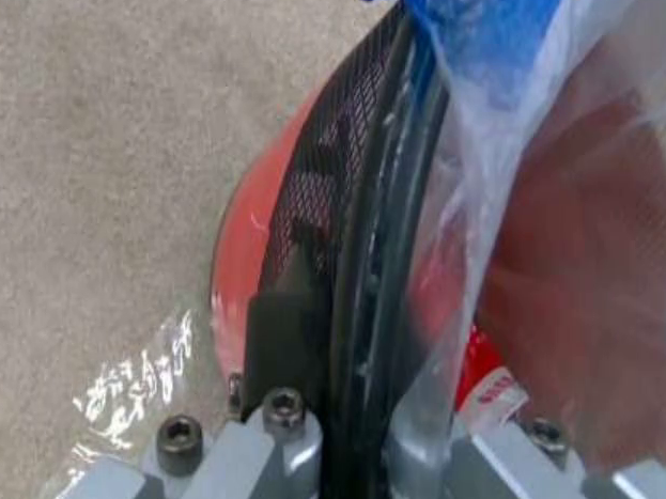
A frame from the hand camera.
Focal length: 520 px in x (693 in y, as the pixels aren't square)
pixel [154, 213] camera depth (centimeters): 37.2
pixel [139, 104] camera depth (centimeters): 38.1
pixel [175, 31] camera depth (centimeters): 40.4
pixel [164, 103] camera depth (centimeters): 38.9
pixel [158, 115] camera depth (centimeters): 38.6
